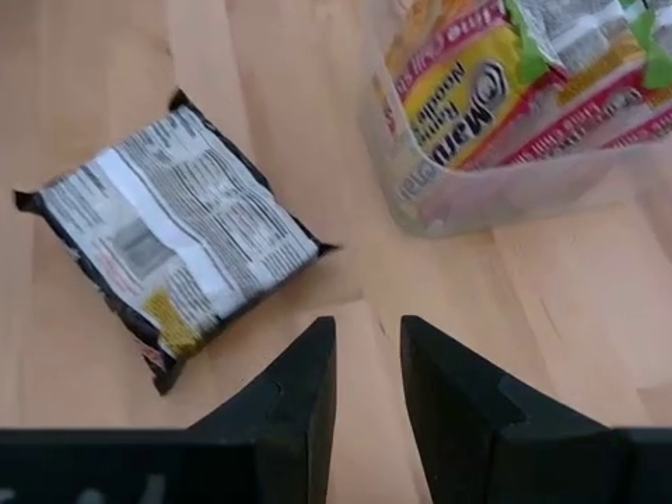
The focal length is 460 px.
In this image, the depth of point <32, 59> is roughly 32.1 centimeters.
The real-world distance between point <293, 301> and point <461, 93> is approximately 14.0 centimeters.
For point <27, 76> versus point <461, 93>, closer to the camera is point <461, 93>.
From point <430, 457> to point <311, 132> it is 26.1 centimeters.
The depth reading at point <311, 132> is 31.3 centimeters.
